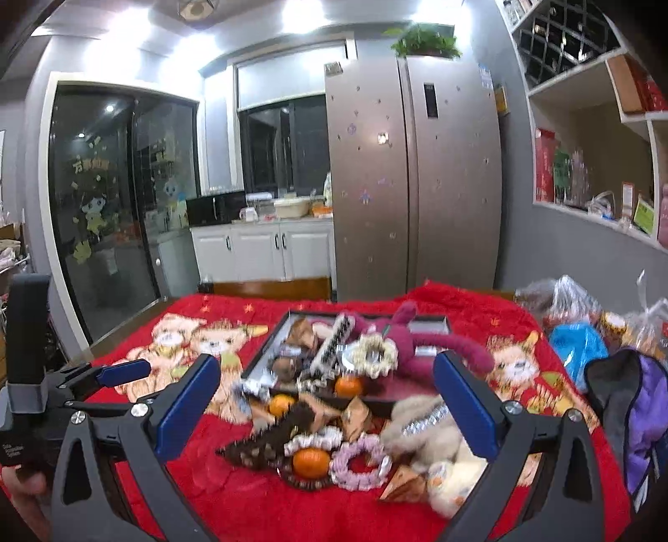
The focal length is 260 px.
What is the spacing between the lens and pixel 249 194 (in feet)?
7.24

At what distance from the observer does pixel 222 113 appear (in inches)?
76.14

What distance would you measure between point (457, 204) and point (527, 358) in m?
1.00

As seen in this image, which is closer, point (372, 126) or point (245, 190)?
point (372, 126)

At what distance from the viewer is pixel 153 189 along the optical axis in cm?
166.0

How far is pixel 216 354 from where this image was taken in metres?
0.44

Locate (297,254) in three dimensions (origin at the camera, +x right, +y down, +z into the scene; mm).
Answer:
(-222, -176, 1879)

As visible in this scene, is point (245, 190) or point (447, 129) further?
point (245, 190)

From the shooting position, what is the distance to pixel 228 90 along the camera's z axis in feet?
5.98

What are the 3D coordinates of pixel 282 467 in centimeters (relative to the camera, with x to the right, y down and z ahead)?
(-5.0, 21.2, 22.8)

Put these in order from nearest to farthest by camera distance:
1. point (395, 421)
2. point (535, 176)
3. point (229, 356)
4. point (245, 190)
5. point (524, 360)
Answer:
point (395, 421) < point (524, 360) < point (229, 356) < point (535, 176) < point (245, 190)

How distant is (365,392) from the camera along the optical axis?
32.4 cm

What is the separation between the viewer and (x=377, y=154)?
113.4cm

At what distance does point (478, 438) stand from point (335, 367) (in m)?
0.29

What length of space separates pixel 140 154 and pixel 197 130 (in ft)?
2.45

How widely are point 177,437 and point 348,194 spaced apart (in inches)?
50.66

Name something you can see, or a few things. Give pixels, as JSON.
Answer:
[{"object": "purple bag", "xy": [639, 409]}]

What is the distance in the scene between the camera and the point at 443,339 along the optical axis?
0.35 metres
